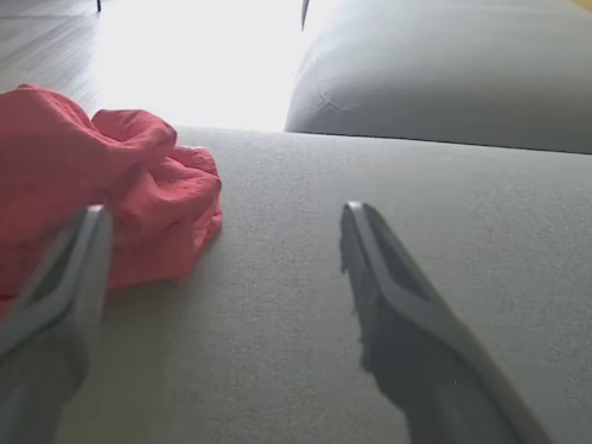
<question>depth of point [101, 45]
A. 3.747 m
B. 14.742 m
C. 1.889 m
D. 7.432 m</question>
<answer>C</answer>
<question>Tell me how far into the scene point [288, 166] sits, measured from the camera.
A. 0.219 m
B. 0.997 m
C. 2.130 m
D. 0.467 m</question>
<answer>D</answer>
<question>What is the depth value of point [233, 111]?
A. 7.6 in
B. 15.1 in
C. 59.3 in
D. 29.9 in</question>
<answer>C</answer>
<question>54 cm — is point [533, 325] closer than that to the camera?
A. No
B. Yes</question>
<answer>B</answer>
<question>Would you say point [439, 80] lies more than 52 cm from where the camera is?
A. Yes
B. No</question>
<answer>A</answer>
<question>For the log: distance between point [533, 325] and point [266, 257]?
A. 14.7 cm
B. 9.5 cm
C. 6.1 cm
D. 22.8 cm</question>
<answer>A</answer>
